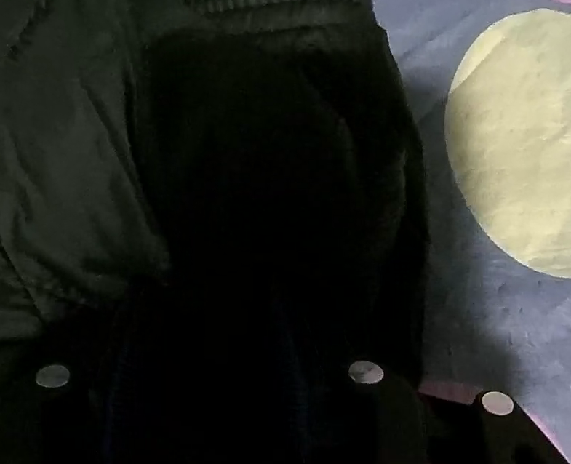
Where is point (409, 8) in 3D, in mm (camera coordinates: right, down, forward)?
(52, -85, 156)

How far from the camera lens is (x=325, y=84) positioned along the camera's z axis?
0.108 m

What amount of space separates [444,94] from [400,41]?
2.8 centimetres

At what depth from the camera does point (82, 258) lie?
101 mm

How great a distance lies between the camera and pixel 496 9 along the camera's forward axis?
0.144 metres

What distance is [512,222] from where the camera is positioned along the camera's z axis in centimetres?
12.7

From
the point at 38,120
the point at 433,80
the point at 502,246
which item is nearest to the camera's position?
the point at 38,120

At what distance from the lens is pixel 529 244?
12.3 centimetres

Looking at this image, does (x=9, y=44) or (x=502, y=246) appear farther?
(x=502, y=246)

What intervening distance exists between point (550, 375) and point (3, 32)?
0.615ft

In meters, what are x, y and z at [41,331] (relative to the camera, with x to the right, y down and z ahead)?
(-0.061, 0.027, 0.101)

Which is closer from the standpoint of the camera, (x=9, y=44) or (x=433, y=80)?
(x=9, y=44)

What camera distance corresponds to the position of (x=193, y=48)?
0.102 m

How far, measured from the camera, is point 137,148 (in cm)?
10.1

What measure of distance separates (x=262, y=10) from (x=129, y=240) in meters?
0.068

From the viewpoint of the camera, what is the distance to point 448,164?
139 mm

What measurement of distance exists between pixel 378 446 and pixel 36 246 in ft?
0.296

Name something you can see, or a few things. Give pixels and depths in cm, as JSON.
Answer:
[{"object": "jacket", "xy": [1, 158], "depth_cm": 9.8}, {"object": "bed cover", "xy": [567, 145], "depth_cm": 12.6}]
